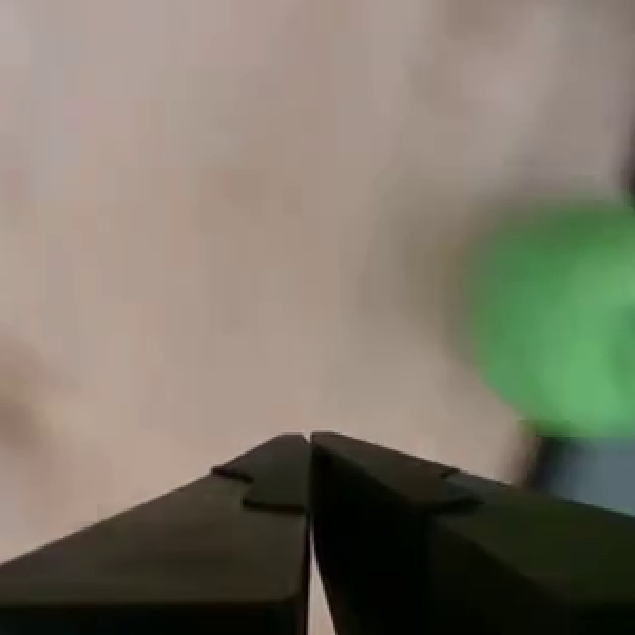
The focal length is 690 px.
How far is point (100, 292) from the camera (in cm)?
25.9
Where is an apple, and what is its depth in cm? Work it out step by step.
Location: (604, 317)
Opposite edges: (604, 203), (604, 439)
Size in pixels = 439 - 203 = 236 px
Actual size ~ 8.7 cm
Depth = focal length * actual size / size in pixels = 690 * 8.7 / 236 = 25.4 cm
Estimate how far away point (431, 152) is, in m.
0.260
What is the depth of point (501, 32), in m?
0.251
